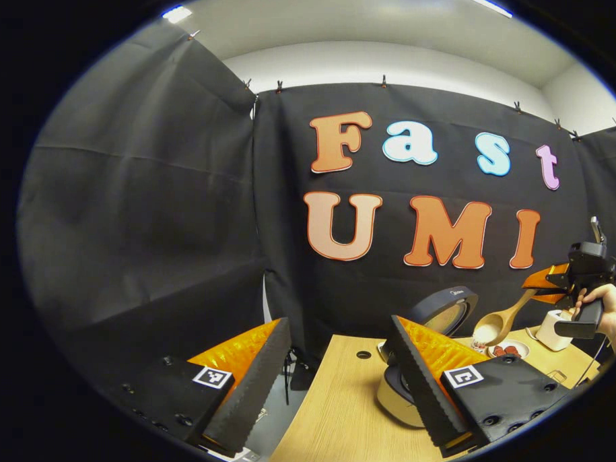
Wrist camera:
- camera to the rice cooker @ (436, 322) distance pls
Answer in m.
- around 0.378 m
- camera to the wooden spoon @ (501, 320) distance pls
Answer in m.
- around 0.240 m
- camera to pixel (281, 137) distance pls
Answer in m.
- around 0.939 m
- camera to pixel (250, 122) distance pls
Answer in m.
- around 0.913 m
- camera to pixel (501, 299) distance pls
Answer in m.
- around 0.627 m
